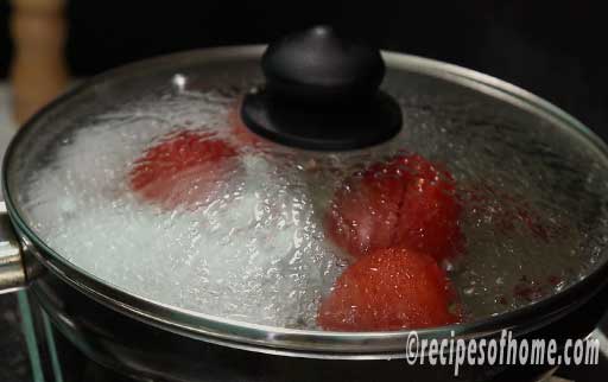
**Judging by the image, how wide do you think the black lid knob seen at (322, 94) is? Report lengths in cm. No need to be exact.**
Approx. 7 centimeters

**Report the depth value at the red tomato seen at (390, 294). Report lengths in cm. No need to be exact.**
Approx. 42 centimeters

